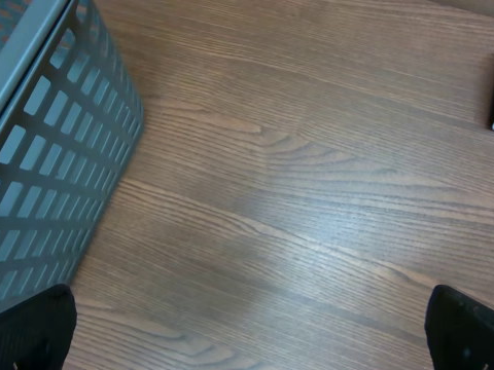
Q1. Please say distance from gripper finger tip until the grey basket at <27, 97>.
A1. It measures 19.1 cm.

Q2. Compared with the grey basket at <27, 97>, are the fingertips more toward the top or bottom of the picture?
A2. The fingertips are nearer the bottom of the picture than the grey basket at <27, 97>.

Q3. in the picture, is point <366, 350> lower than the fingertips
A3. Yes.

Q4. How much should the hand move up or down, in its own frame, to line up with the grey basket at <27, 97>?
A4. It's 3.2 cm up.

